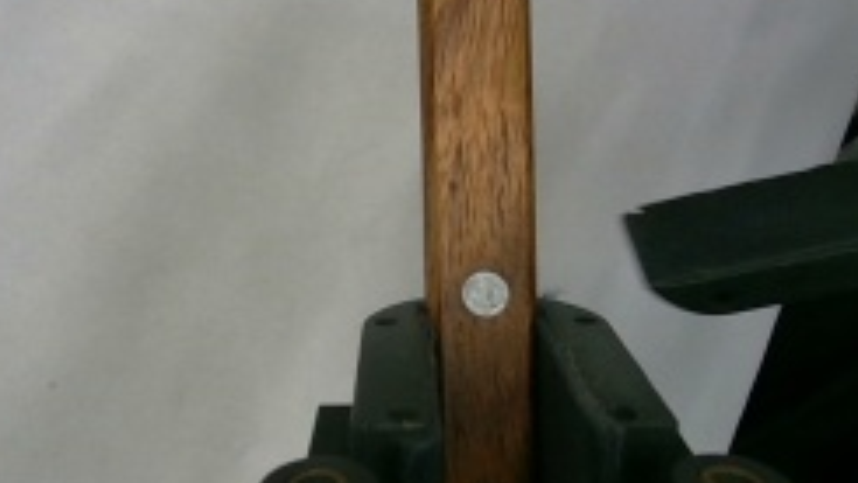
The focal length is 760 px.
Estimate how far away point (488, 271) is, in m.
0.085
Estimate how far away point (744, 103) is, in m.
0.220
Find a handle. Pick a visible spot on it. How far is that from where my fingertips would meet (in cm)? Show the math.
Where the fingertips would meet: pixel (480, 362), depth ~ 11.4 cm
Handle: pixel (474, 208), depth ~ 8.6 cm
Forward = object depth - fingertip depth = 8.6 - 11.4 = -2.8 cm
Right of the fingertips ~ -0.3 cm
Down from the fingertips ~ -1.9 cm
Distance = sqrt(forward**2 + right**2 + down**2) = sqrt((-2.8)**2 + (-0.3)**2 + (-1.9)**2) = 3.4 cm
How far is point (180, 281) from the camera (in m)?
0.165
